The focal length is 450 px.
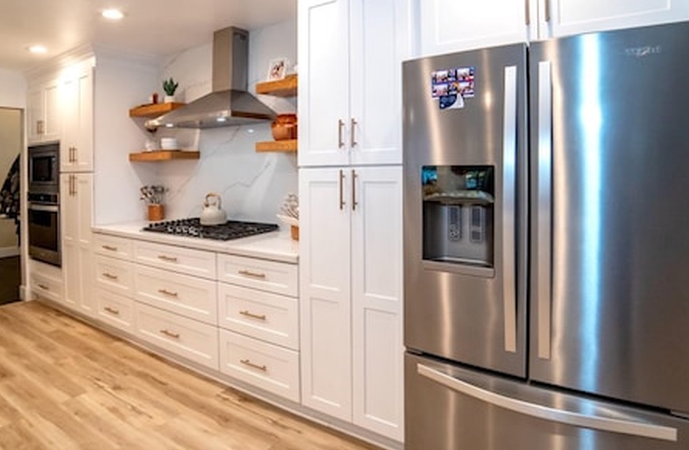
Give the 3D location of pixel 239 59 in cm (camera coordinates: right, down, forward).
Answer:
(-81, -127, 331)

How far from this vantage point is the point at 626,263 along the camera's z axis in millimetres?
1531

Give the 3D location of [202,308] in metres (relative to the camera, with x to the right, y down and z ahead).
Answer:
(-0.95, 0.55, 2.96)

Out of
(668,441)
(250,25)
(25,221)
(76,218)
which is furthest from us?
(25,221)

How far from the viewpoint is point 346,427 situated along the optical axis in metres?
2.43

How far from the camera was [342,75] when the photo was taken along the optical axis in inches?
86.2

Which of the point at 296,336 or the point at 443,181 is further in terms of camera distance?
the point at 296,336

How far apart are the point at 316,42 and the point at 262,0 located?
0.79 m

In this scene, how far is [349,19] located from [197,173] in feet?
7.57

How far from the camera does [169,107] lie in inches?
145

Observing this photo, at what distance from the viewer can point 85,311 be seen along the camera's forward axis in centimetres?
392

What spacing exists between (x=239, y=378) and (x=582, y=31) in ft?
8.21

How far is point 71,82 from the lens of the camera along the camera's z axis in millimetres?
3882

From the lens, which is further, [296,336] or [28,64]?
[28,64]

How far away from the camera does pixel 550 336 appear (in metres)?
1.65

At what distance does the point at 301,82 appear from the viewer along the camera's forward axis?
2.33 m

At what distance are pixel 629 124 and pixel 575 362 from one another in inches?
31.1

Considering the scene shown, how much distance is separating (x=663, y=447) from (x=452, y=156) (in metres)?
1.11

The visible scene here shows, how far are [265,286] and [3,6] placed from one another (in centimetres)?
247

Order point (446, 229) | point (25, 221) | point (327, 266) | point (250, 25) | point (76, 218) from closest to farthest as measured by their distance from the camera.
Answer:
point (446, 229) < point (327, 266) < point (250, 25) < point (76, 218) < point (25, 221)

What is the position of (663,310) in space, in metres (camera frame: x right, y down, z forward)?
(0.96, 0.25, 1.51)

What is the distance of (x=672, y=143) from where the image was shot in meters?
1.46

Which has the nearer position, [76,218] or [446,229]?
[446,229]
